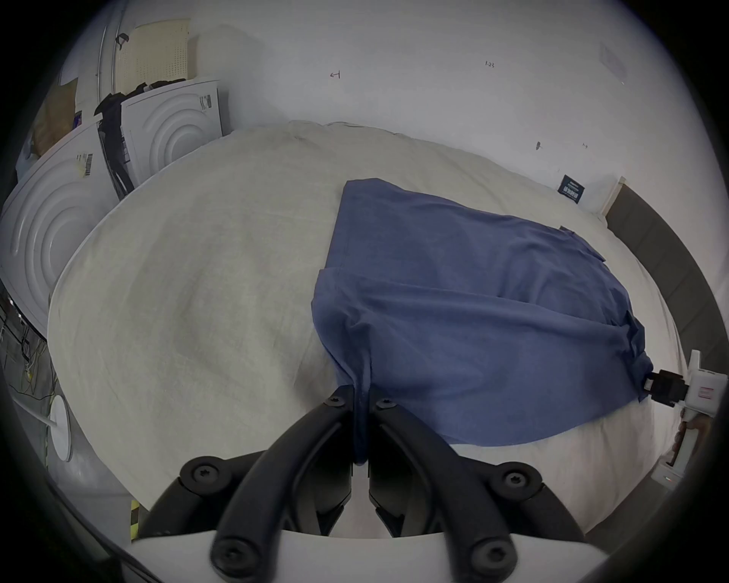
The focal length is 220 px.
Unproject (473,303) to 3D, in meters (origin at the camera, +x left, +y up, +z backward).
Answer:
(-0.100, -0.010, -0.183)

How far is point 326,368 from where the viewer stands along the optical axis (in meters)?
0.151

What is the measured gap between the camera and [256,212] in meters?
0.258

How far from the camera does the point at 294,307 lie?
17.9 centimetres

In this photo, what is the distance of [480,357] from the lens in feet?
0.535

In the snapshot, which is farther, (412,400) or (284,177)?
(284,177)

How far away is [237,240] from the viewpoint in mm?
222

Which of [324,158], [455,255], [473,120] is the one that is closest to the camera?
[455,255]

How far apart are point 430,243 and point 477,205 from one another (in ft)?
0.642

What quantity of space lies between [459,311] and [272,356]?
0.525 ft

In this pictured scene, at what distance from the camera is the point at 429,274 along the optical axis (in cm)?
21.5

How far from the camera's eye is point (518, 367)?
15.8 centimetres

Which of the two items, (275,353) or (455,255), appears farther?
(455,255)

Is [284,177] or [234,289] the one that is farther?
[284,177]

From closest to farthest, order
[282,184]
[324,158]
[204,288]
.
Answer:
[204,288], [282,184], [324,158]

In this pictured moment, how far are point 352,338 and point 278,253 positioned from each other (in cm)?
12.7

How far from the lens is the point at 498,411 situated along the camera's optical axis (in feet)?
0.446

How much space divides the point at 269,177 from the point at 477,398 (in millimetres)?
431

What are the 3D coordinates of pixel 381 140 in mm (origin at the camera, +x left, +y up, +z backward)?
(-54, 491, -586)

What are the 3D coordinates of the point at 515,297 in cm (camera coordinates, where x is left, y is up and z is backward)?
(-17.1, -0.6, -20.9)

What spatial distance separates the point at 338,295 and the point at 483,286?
155mm

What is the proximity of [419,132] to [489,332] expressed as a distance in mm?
971

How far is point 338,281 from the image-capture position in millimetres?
192
